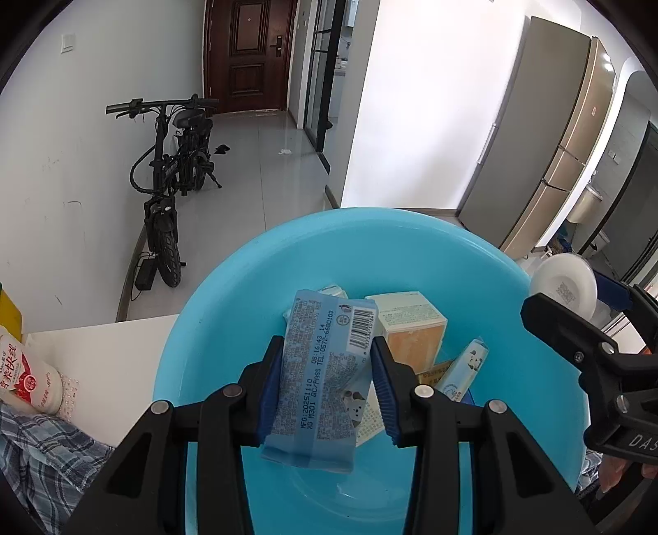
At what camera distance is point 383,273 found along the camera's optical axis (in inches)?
8.86

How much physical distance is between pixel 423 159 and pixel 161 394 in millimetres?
1602

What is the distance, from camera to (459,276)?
215mm

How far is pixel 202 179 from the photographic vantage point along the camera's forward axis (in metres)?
1.54

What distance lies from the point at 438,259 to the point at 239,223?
55.96 inches

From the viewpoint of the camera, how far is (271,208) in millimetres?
1568

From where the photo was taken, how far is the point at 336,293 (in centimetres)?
20.9

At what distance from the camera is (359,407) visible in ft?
0.32

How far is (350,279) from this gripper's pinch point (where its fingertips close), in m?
0.10

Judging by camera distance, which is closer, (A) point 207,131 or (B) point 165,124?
(B) point 165,124

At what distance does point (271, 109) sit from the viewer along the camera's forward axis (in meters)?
3.05

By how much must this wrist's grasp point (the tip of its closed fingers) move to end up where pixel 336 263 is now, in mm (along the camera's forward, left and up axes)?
(74, -6, 46)

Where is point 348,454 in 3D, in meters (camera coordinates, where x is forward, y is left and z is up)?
(0.088, -0.008, -0.075)

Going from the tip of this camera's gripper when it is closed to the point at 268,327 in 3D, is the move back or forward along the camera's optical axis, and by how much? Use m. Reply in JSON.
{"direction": "forward", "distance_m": 0.048}

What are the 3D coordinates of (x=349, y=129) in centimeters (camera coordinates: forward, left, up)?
(117.8, -11.0, 79.0)

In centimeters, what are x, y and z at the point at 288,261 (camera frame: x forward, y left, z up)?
(17.8, 2.8, 1.1)

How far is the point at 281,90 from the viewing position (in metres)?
2.84

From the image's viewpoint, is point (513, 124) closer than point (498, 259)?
No

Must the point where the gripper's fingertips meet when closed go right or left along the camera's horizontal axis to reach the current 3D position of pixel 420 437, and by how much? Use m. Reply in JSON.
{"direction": "right", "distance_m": 0.028}

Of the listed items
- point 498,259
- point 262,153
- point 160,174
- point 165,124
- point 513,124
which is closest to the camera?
point 498,259

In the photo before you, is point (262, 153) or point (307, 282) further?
point (262, 153)

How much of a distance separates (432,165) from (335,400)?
1629mm

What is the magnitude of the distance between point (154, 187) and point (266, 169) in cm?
118.3

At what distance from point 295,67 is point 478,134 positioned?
2541 millimetres

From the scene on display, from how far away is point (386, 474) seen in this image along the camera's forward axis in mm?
168

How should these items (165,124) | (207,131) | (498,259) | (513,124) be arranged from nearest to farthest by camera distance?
(498,259) < (165,124) < (513,124) < (207,131)

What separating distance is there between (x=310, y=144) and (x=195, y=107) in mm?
1768
